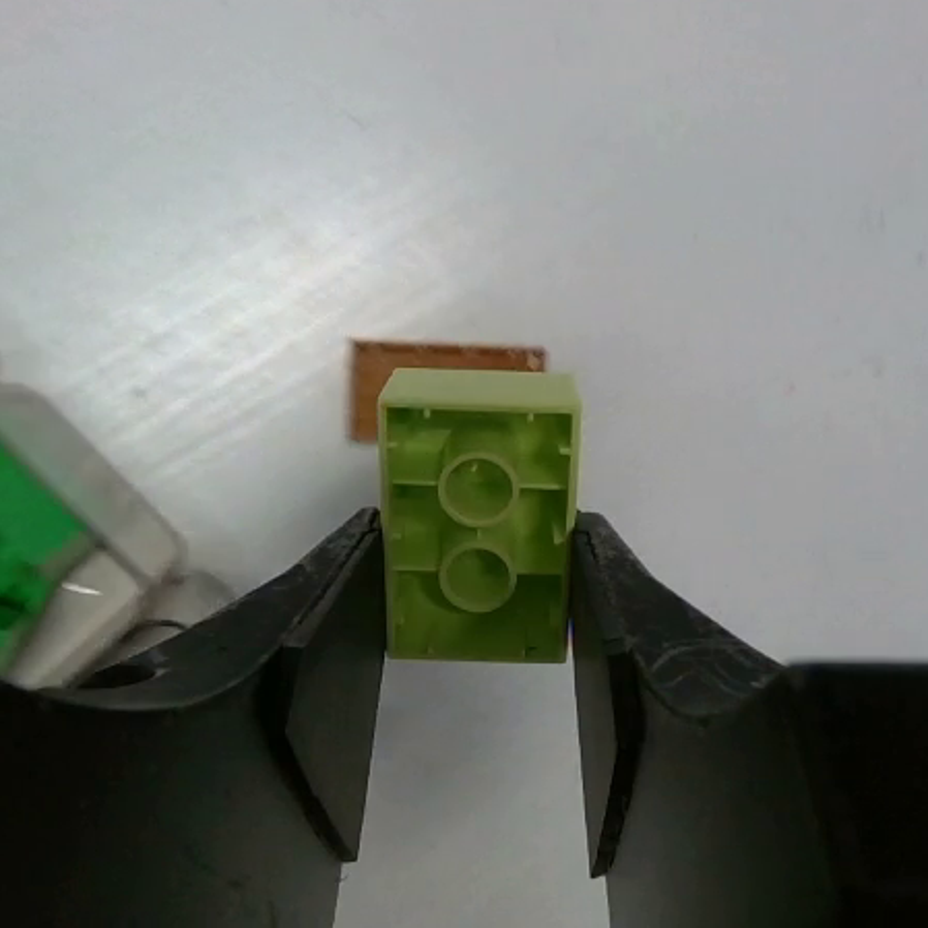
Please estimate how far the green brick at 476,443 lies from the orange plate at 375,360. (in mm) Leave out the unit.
136

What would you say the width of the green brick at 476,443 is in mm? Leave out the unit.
31

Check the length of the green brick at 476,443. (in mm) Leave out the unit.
48

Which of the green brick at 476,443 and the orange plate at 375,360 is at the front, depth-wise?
green brick

